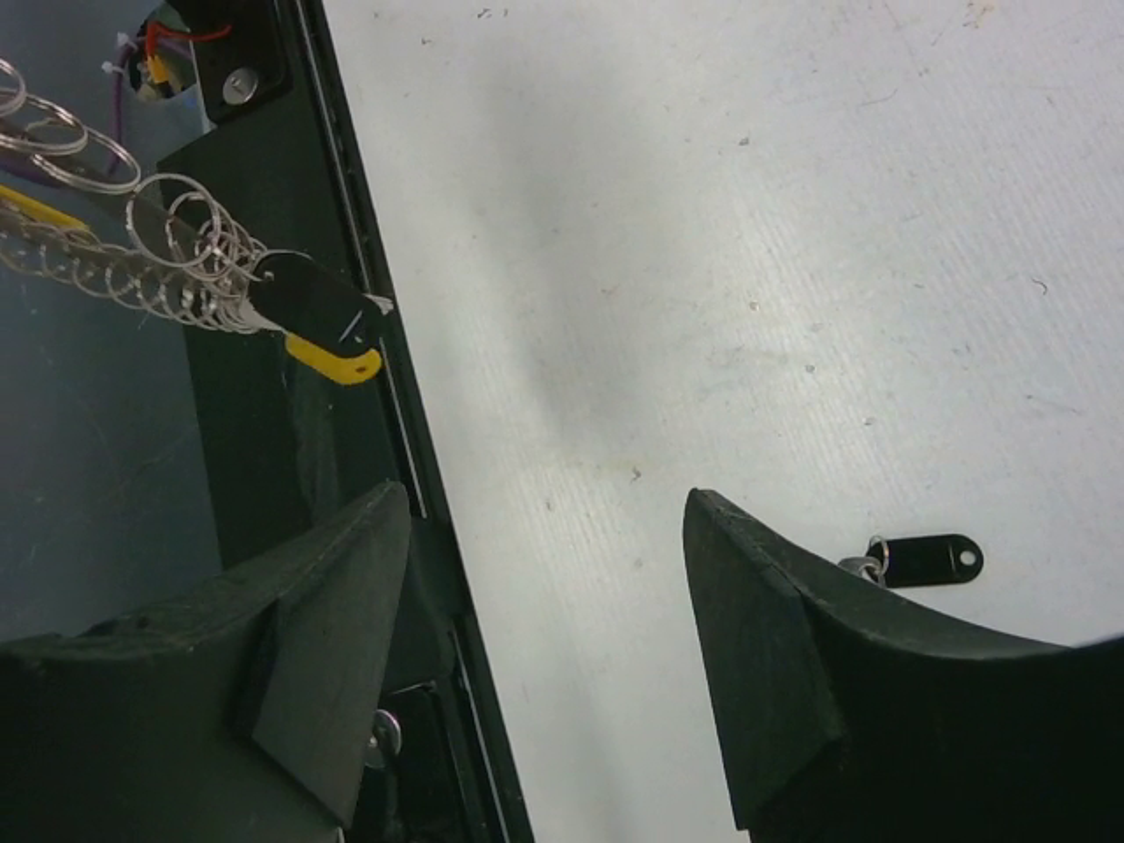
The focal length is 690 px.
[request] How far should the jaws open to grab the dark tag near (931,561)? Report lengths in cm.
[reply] 2.1 cm.
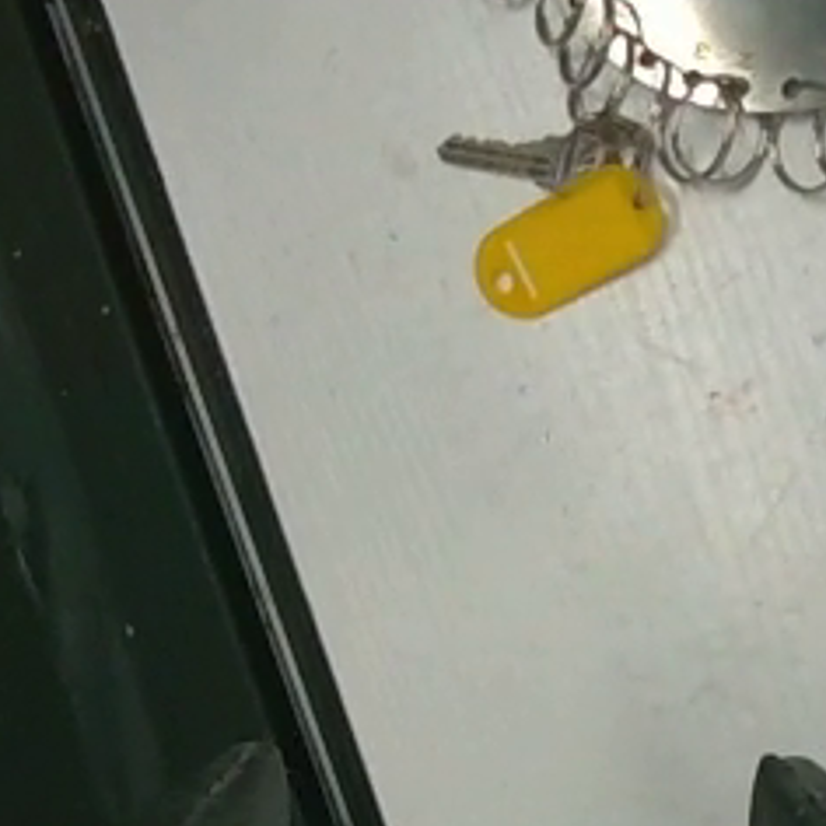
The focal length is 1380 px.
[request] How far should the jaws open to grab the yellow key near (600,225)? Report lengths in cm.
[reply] 2.3 cm.
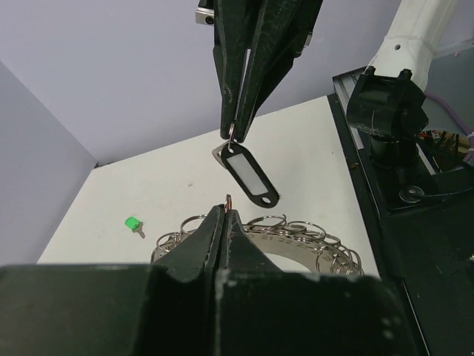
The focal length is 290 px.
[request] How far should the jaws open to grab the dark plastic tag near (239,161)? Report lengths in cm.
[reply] 1.6 cm.
